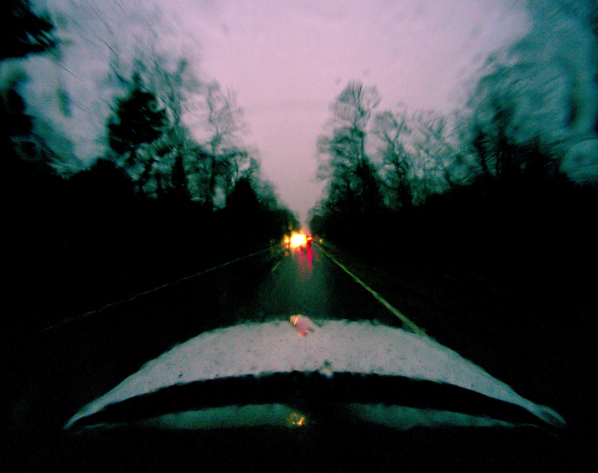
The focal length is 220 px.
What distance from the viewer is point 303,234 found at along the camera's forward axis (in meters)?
29.9

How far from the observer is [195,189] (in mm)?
28143

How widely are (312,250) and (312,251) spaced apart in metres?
0.12

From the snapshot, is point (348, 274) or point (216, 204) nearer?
point (348, 274)

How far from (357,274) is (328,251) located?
1383 centimetres

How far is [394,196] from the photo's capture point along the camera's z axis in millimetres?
25046

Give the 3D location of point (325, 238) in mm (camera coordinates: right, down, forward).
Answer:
(3770, 636, 37555)

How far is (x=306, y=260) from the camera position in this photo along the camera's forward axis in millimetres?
29963

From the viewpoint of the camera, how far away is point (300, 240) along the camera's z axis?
30105mm

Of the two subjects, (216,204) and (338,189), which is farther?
(338,189)

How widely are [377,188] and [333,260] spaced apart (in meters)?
15.7

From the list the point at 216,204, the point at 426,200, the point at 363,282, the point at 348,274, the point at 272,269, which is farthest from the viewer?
the point at 216,204

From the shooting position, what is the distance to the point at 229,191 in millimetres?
29482

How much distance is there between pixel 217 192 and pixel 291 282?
84.2 ft

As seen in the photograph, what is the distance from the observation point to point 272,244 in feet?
124

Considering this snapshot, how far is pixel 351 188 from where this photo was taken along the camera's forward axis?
42925 mm

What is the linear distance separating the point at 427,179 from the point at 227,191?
76.2 feet

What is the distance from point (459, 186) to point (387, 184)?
11681 millimetres

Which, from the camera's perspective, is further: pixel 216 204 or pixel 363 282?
pixel 216 204

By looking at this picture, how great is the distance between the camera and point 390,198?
22.8m

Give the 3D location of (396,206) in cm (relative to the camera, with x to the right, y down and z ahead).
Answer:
(1027, -313, 2452)

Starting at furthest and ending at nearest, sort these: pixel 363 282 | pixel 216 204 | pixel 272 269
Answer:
pixel 216 204 → pixel 272 269 → pixel 363 282

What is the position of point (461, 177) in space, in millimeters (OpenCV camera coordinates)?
(10396, -3738, 14655)
